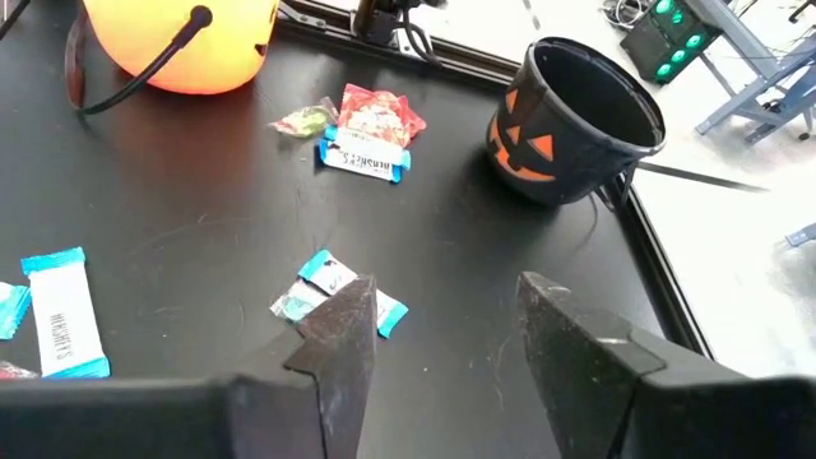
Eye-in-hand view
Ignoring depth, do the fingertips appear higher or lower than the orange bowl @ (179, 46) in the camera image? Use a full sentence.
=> The fingertips are lower in the camera image.
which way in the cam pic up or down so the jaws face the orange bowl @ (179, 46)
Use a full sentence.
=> In the wrist camera image, pointing straight at the orange bowl @ (179, 46) requires the gripper to move up.
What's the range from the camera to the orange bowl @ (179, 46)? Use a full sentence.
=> The orange bowl @ (179, 46) has a depth from the camera of 0.323 m.
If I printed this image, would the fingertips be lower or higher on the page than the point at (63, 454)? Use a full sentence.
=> The fingertips are higher in the image.
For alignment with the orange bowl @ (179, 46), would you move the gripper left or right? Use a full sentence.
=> To reach the orange bowl @ (179, 46), the hand has to go left.
